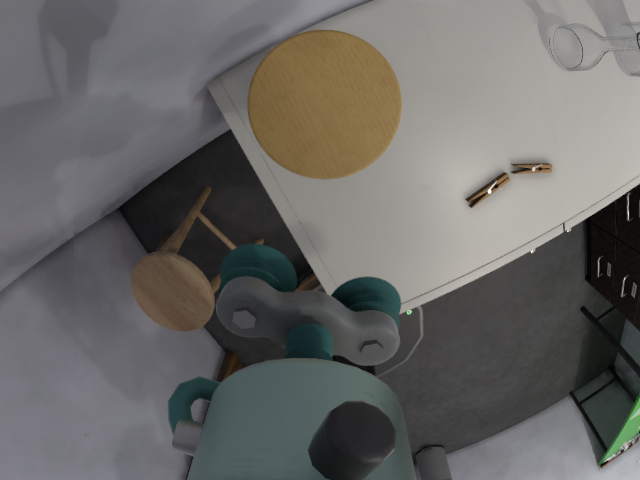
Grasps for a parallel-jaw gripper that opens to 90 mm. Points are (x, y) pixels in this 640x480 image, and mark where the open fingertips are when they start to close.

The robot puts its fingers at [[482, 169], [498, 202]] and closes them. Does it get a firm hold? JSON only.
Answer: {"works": true}

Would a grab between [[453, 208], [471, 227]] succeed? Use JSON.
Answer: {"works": false, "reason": "misses"}

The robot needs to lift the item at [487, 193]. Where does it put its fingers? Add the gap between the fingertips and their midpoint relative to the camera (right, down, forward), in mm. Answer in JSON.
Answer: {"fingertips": [[482, 178], [492, 198]], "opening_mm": 35, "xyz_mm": [229, -70, 382]}

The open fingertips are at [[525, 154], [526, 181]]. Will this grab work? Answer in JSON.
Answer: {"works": true}

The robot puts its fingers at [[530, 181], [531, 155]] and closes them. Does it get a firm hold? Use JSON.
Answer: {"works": true}

